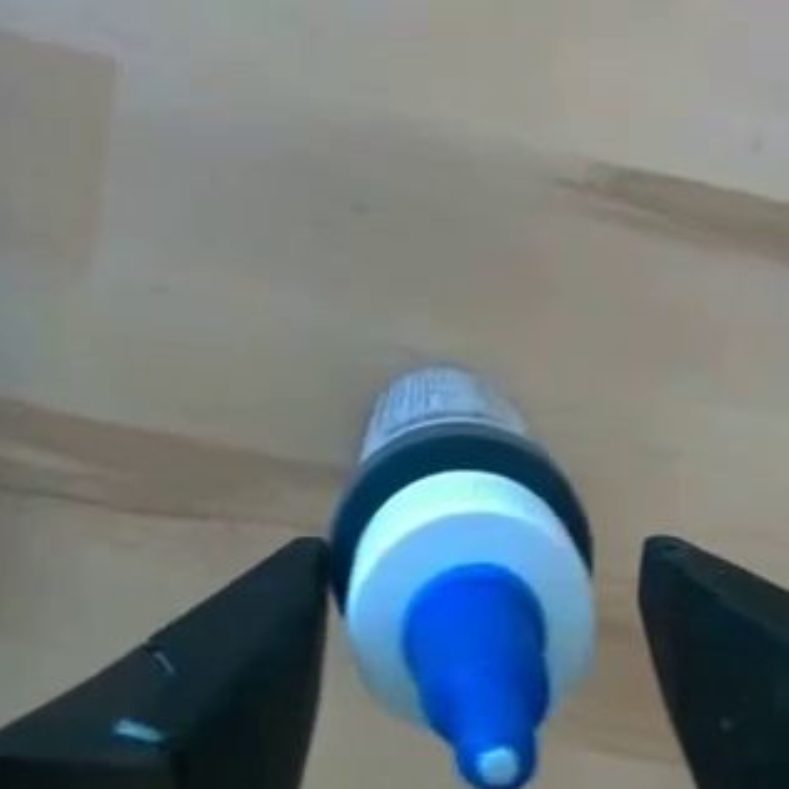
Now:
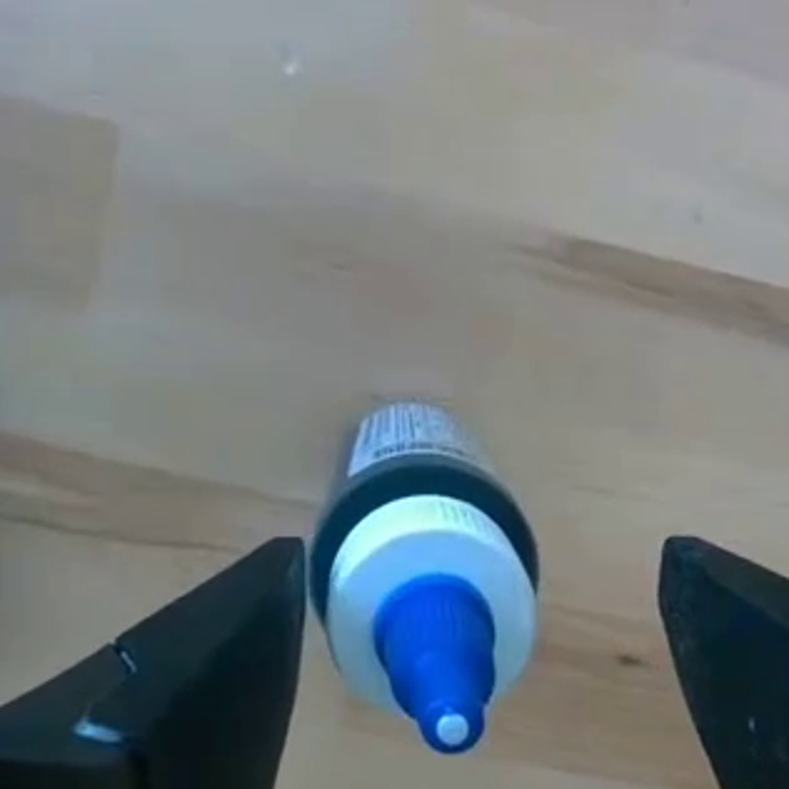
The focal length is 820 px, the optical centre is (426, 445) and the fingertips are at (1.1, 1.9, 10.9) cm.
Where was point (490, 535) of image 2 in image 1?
[533, 513]
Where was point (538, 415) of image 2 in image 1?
[583, 370]
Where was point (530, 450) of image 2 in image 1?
[574, 408]
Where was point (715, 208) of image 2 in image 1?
[781, 131]
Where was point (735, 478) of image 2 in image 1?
out of view
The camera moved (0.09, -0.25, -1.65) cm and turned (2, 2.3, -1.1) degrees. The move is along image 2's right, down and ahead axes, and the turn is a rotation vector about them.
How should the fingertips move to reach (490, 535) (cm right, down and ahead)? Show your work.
In image 1: (533, 513)
Lens distortion: small
With the camera's turn undone = (533, 513) rotated by (-2, -2.3, 1.1) degrees = (498, 543)
Disparity in x = 498 - 490 = 8 px, too small to triangulate
Depth ~ 9.7 cm
Right of the camera = (x - centre x) * depth / focal length = (490 - 426) * 9.7 / 820 = 0.8 cm
Down from the camera = (y - centre y) * depth / focal length = (535 - 445) * 9.7 / 820 = 1.1 cm
From the fingertips = (right, down, depth) - fingertips = (0.8, 1.1, 9.7) - (1.1, 1.9, 10.9) = (-0.3, -0.8, -1.2) cm
Between the fingers? maybe
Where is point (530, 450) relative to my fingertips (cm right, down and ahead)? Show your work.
In image 1: (574, 408)
Lens distortion: small, but there's too little parallax to triangulate reliably
Depth ~ 19.8 cm
Right of the camera = (x - centre x) * depth / focal length = (530 - 426) * 19.8 / 820 = 2.5 cm
Down from the camera = (y - centre y) * depth / focal length = (450 - 445) * 19.8 / 820 = 0.1 cm
From the fingertips = (right, down, depth) - fingertips = (2.5, 0.1, 19.8) - (1.1, 1.9, 10.9) = (1.4, -1.8, 8.9) cm
Between the fingers? no
